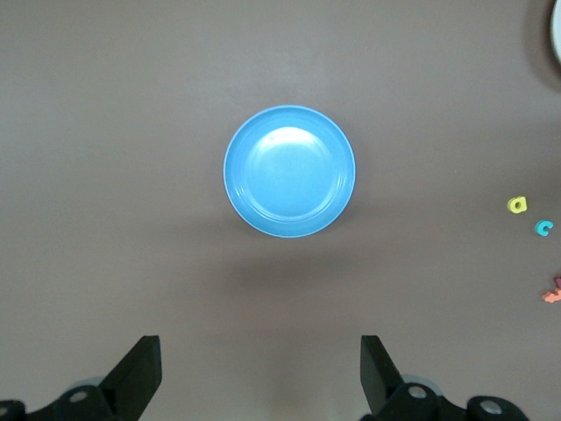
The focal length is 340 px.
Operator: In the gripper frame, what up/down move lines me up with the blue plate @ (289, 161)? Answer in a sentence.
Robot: The up/down move of the end effector in its own frame that lines it up with the blue plate @ (289, 161) is 11.1 centimeters up.
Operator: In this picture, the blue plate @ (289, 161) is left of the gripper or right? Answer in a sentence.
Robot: For alignment with the blue plate @ (289, 161), the direction of travel is right.
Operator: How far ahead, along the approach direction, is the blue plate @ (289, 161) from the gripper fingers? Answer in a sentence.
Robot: The axial distance from the jaws to the blue plate @ (289, 161) is 36.9 centimeters.
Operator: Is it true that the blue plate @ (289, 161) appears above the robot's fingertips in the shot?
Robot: Yes.
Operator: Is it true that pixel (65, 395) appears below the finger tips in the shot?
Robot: Yes.
